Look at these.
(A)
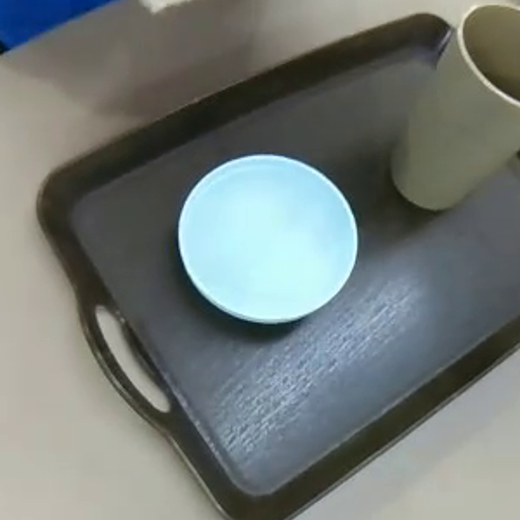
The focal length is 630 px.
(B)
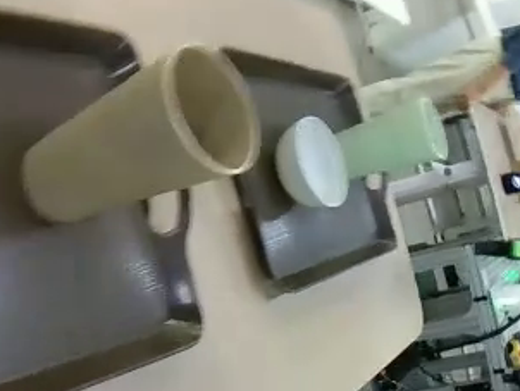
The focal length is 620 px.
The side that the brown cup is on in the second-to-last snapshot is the right.
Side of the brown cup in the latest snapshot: left.
